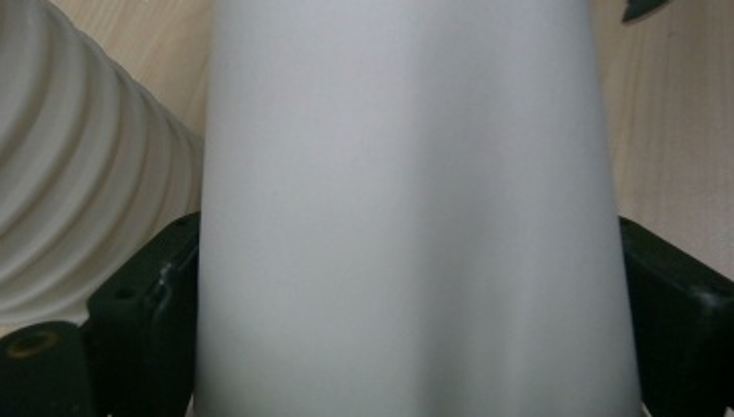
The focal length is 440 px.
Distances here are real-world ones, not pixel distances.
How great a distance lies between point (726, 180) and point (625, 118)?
0.117ft

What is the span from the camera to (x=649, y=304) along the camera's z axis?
66 mm

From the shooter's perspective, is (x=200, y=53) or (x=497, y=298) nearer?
(x=497, y=298)

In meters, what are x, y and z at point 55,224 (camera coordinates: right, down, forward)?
(-0.075, 0.004, 0.104)

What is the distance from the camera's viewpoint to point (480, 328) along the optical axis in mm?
58

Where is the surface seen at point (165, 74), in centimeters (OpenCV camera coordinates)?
(-9.2, -6.1, 19.8)

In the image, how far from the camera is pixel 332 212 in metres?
0.061

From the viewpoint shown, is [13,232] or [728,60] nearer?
[13,232]

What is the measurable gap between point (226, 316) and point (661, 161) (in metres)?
0.148

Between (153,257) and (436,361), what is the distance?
5.0cm

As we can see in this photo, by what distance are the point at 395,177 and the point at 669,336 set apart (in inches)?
1.76

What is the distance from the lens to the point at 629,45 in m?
0.166

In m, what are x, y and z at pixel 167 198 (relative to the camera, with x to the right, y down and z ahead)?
(-0.063, -0.003, 0.137)

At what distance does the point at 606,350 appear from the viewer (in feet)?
0.204

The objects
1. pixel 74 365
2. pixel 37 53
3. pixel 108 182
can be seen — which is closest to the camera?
pixel 74 365

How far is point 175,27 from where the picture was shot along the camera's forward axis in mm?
207

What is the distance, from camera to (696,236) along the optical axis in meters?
0.139

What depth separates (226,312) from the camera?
0.067 metres

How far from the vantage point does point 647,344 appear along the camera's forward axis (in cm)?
6.7

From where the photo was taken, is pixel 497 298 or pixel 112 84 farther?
pixel 112 84

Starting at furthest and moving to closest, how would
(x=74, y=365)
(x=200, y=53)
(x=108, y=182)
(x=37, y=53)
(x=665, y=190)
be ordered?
1. (x=200, y=53)
2. (x=665, y=190)
3. (x=108, y=182)
4. (x=37, y=53)
5. (x=74, y=365)

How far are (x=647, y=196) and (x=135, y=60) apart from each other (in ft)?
0.721

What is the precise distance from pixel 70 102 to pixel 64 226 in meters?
0.030
